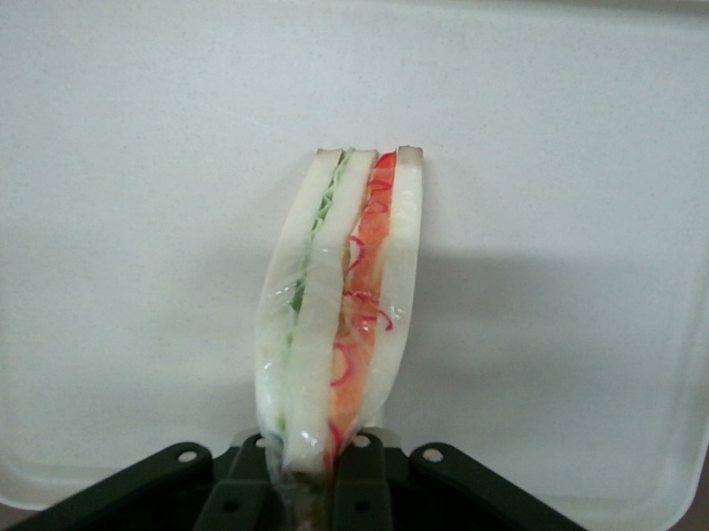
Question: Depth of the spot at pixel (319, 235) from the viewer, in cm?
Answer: 14.8

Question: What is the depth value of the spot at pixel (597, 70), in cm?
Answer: 19.0

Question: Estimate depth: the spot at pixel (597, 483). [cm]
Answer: 23.3

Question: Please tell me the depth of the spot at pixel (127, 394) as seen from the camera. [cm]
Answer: 22.0

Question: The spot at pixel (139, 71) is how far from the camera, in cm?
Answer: 18.9

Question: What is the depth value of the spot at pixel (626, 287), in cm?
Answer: 21.0

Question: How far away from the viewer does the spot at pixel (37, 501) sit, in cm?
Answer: 22.6

